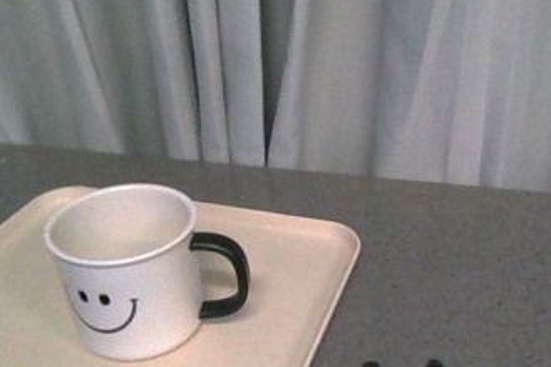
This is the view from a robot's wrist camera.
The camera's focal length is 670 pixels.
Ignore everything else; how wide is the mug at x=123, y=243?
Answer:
10.3 cm
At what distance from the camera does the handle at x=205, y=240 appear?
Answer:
42.9 cm
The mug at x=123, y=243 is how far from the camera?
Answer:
46.5 cm
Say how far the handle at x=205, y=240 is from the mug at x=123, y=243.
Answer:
7.5 cm
